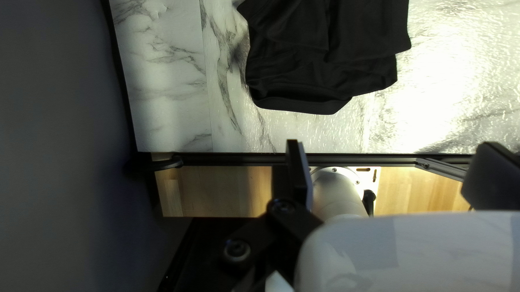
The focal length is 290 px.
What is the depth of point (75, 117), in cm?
45.8
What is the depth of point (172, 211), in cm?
67.6
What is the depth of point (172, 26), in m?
0.51
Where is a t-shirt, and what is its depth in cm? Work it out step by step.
Location: (327, 43)
Opposite edges: (247, 57), (395, 57)
Apparent size = 395 - 247 = 148 px
True size ≈ 24.8 cm
Depth = focal length * true size / apparent size = 290 * 24.8 / 148 = 48.6 cm
